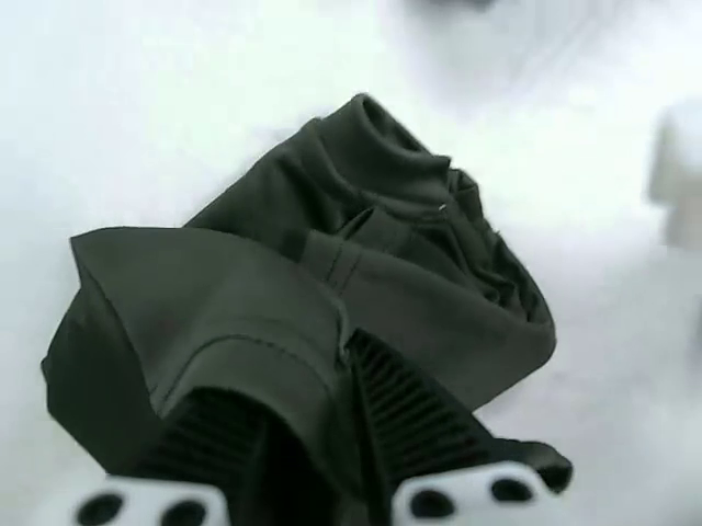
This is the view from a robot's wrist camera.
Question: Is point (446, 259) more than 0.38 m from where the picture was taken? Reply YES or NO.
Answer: NO.

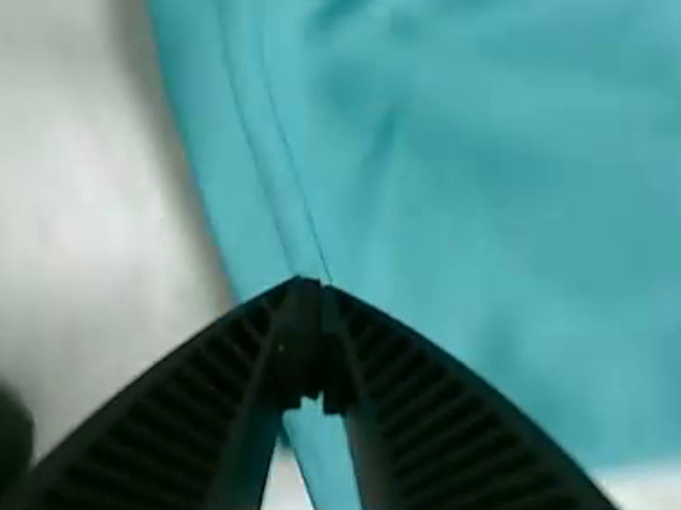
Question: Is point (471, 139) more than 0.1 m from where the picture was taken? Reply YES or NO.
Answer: YES.

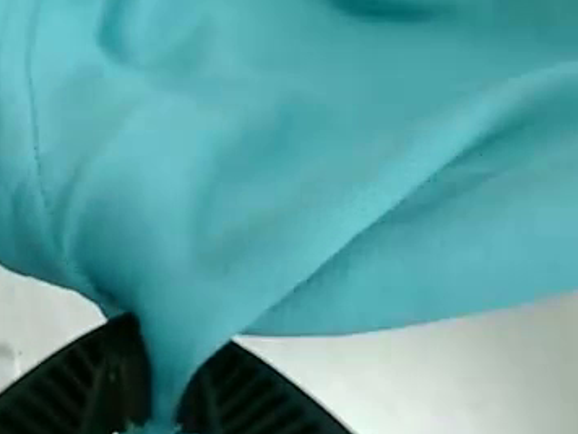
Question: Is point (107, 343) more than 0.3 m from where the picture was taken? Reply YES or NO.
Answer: NO.

